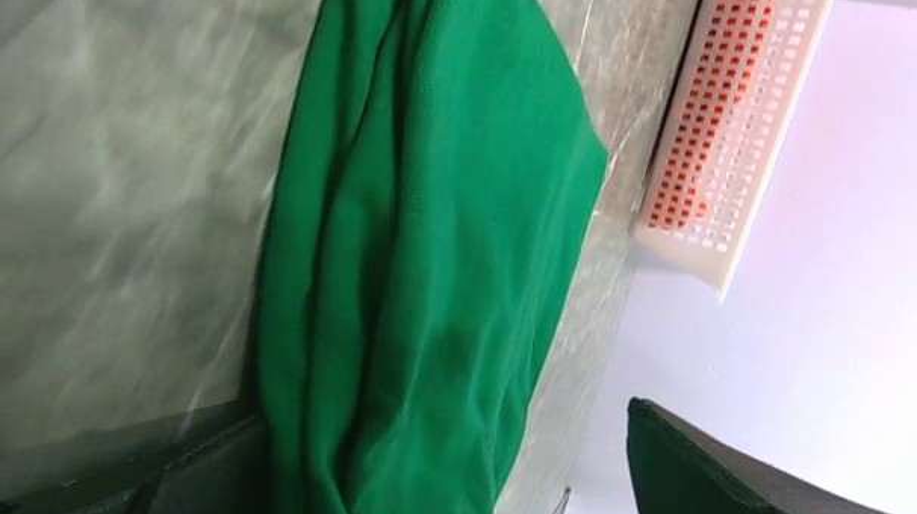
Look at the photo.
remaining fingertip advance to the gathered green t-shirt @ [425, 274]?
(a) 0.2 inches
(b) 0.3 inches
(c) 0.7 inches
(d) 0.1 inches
c
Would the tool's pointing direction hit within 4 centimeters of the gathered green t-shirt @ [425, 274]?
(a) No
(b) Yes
b
